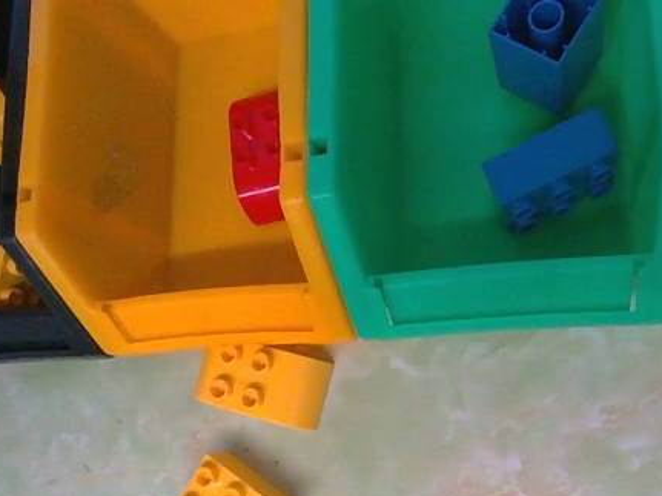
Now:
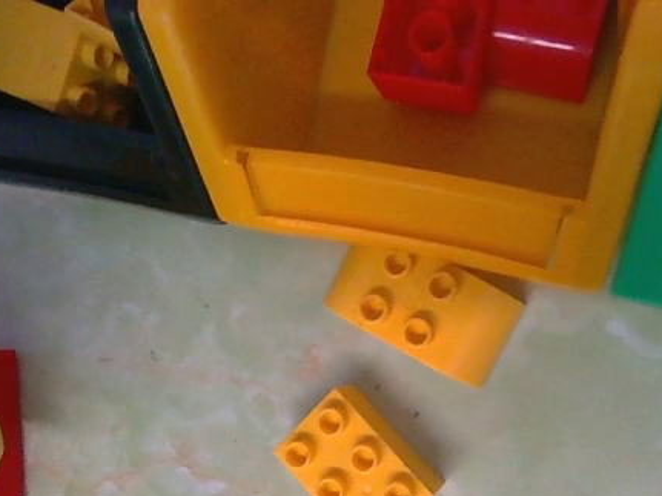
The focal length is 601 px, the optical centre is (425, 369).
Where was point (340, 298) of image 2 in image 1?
[201, 389]
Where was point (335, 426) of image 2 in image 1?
[208, 479]
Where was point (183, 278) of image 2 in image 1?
[101, 406]
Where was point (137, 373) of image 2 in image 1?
[77, 485]
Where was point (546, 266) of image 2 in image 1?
[313, 330]
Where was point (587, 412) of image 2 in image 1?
[391, 429]
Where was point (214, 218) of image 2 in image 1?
[102, 354]
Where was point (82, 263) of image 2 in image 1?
[29, 413]
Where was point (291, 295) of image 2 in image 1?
[176, 398]
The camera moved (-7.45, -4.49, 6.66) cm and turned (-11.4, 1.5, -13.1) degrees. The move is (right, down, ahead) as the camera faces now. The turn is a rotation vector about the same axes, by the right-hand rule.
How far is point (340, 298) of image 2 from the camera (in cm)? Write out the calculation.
In image 1: (201, 389)
Lens distortion: small
Without the rotation = (201, 389) rotated by (11.4, -1.5, 13.1) degrees = (193, 214)
Disparity in x = 193 - 340 = -147 px
Pixels from centre = 193 - 425 = -232 px
Depth = (focal length * move right - pixels from centre * move ahead) / disparity = (601 * (-7.45) - (-232) * 6.66) / (-147) = (-4477.45 - (-1545.12)) / (-147) = -2932.33 / (-147) = 19.9 cm
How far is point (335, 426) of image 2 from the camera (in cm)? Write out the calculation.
In image 1: (208, 479)
Lens distortion: small
Without the rotation = (208, 479) rotated by (11.4, -1.5, 13.1) degrees = (186, 306)
Disparity in x = 186 - 335 = -149 px
Pixels from centre = 186 - 425 = -239 px
Depth = (focal length * move right - pixels from centre * move ahead) / disparity = (601 * (-7.45) - (-239) * 6.66) / (-149) = (-4477.45 - (-1591.74)) / (-149) = -2885.71 / (-149) = 19.4 cm
